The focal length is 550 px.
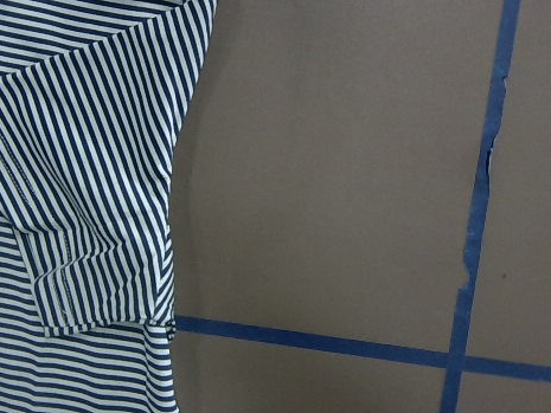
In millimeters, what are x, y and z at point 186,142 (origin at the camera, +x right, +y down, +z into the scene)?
(-55, -40, 338)

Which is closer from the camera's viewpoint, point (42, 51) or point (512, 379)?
point (42, 51)

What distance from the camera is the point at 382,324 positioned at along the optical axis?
346mm

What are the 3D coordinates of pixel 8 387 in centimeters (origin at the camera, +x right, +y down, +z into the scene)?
(-16.7, 11.4, 34.2)

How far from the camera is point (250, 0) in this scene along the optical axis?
1.086 ft

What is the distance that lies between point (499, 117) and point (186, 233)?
0.204 m

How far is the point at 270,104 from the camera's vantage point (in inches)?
13.22

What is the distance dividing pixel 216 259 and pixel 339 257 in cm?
7.6

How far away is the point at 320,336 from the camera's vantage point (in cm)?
34.6

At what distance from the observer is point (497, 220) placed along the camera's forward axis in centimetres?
34.1

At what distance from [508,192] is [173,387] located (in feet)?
0.785

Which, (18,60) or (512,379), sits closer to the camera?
(18,60)

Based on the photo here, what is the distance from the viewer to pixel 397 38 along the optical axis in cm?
33.2

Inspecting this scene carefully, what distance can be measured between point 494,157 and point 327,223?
0.356 feet

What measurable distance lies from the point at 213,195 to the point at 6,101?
0.140 metres

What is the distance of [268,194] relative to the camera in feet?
1.114

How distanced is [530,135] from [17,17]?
322 millimetres

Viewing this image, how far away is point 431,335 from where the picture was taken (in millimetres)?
347

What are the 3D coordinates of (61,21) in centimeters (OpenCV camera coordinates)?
(-13.2, -11.4, 32.6)

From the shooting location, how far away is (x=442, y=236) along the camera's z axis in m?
0.342
